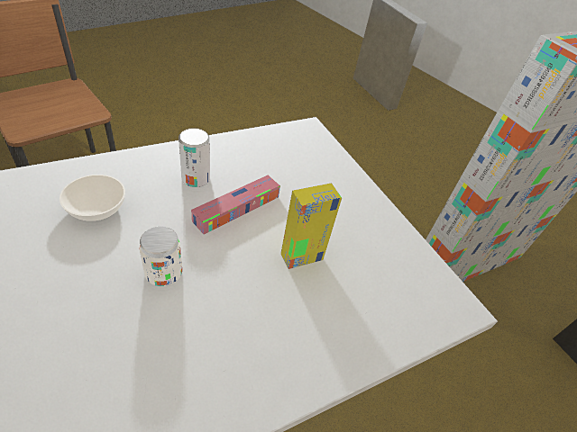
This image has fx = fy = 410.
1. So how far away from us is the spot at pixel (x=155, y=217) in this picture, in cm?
As far as I can tell, the spot at pixel (x=155, y=217) is 87.6 cm from the camera.
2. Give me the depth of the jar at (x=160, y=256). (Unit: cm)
The jar at (x=160, y=256) appears at a camera distance of 69.7 cm.
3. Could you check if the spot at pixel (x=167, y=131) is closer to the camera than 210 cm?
nope
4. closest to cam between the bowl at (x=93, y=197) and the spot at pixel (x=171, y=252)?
Of the bowl at (x=93, y=197) and the spot at pixel (x=171, y=252), the camera is closer to the spot at pixel (x=171, y=252).
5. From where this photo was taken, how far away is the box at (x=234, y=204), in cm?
Relative to the camera, the box at (x=234, y=204) sits at a depth of 87.9 cm.
